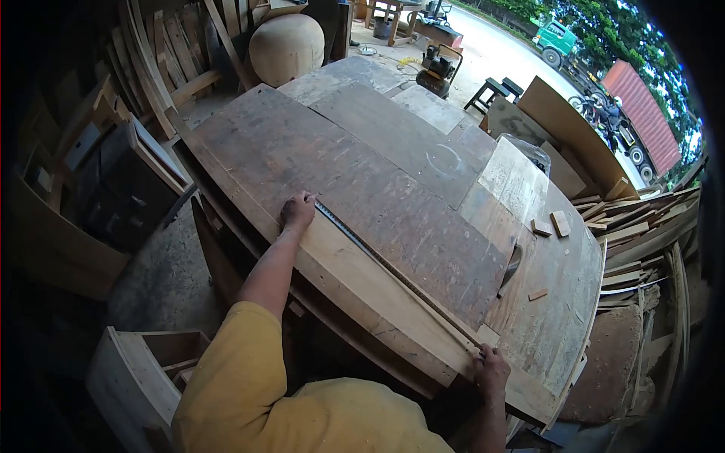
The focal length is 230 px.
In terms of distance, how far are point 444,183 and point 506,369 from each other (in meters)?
0.59

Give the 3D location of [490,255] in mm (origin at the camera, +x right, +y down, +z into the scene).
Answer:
(400, 86, 641)

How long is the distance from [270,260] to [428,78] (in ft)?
8.24

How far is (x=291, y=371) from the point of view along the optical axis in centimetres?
80.9

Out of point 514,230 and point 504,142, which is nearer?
point 514,230

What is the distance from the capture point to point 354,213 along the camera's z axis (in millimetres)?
638

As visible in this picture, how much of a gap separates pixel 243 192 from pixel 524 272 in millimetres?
934

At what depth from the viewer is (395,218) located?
0.65 meters

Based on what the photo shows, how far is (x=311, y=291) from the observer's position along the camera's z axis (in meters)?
0.52

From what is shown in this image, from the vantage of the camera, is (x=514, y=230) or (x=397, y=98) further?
(x=397, y=98)

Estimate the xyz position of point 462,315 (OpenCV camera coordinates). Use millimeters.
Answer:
(271, 238, 555)

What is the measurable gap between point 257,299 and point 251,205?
1.063 feet

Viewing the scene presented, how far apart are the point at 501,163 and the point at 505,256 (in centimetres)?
45.0

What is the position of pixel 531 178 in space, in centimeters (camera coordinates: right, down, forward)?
(80.1, -23.4, 86.3)

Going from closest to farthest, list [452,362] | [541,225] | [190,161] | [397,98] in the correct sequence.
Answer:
1. [452,362]
2. [190,161]
3. [541,225]
4. [397,98]

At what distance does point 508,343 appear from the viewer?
54.4 centimetres

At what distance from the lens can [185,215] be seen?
1.46 metres

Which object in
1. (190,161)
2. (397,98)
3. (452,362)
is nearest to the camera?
(452,362)

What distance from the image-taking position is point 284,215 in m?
0.55

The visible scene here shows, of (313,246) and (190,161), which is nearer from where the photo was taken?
(313,246)

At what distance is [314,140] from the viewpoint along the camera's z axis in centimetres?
71.9

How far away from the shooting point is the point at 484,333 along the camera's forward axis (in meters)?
0.56

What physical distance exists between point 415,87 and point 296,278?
3.335 feet
